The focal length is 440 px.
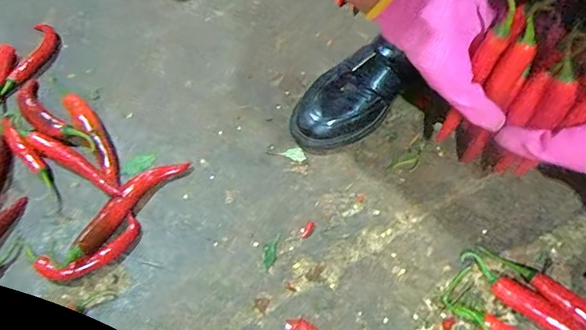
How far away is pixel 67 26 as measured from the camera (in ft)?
2.05

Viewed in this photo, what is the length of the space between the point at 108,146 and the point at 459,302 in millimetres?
402

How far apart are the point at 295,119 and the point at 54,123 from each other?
0.28m

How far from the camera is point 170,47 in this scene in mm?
602

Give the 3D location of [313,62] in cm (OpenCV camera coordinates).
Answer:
(2.7, -13.2, 57.4)

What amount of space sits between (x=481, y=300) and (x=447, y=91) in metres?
0.19

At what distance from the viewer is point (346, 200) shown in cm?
46.4

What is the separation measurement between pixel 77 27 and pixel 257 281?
455 mm

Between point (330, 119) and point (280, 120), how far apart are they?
6.5 cm

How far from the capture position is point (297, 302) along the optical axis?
1.335ft

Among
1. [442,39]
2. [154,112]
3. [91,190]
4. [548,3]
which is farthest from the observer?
[154,112]

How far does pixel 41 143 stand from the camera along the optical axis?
50.1 centimetres

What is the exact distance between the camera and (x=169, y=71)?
581mm

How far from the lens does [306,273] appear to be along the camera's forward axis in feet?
1.38

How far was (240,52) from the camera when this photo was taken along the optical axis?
1.948 feet

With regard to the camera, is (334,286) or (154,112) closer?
(334,286)

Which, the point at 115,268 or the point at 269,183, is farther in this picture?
the point at 269,183

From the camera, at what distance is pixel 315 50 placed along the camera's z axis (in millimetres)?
587

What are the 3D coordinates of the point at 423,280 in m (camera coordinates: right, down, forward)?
(0.122, 0.108, 0.414)

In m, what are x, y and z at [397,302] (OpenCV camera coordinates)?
(0.095, 0.125, 0.404)

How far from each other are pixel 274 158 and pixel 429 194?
0.17 meters

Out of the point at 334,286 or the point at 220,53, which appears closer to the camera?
the point at 334,286

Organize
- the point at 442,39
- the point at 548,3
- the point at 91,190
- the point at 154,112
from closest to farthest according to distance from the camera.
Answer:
the point at 548,3
the point at 442,39
the point at 91,190
the point at 154,112
